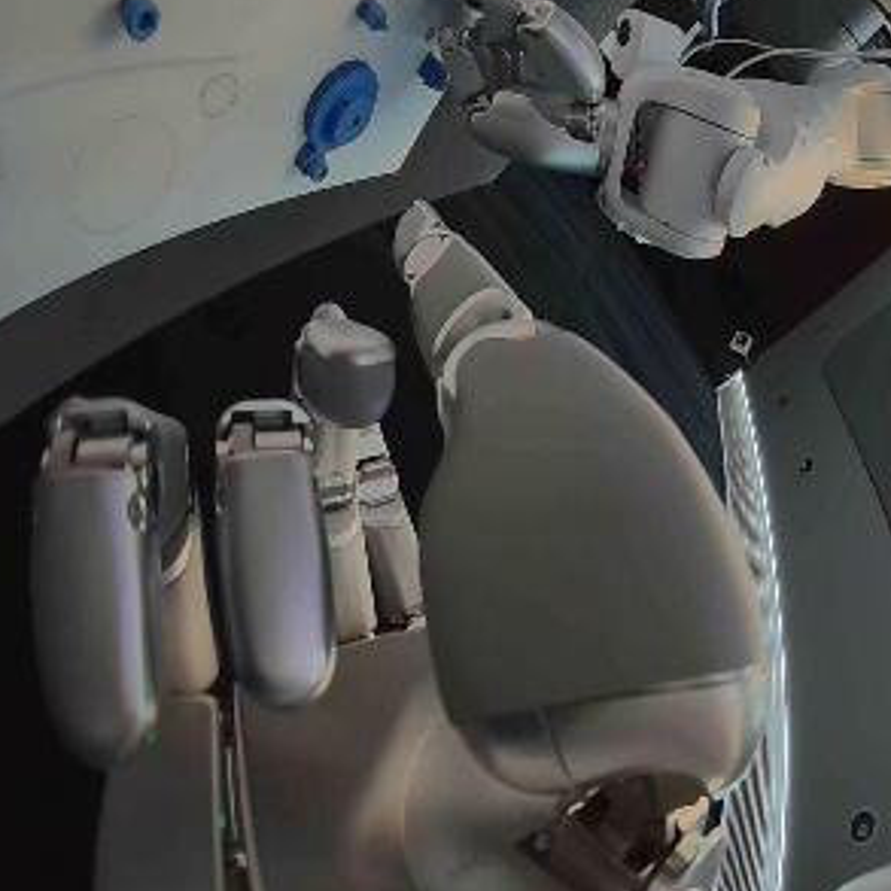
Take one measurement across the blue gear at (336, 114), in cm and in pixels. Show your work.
Physical span ~ 7.7 cm
Endpoints: (300, 169), (370, 65)
Apparent span = sqrt((370 - 300)**2 + (169 - 65)**2) = 125 px
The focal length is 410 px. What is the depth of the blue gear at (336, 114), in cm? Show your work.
Depth = focal length * physical span / apparent span = 410 * 7.7 / 125 = 25.3 cm
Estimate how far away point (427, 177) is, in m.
0.510
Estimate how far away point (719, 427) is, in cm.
193.2
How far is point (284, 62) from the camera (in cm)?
19.6
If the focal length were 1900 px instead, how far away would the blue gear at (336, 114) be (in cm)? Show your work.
Depth = focal length * physical span / apparent span = 1900 * 7.7 / 125 = 117.0 cm
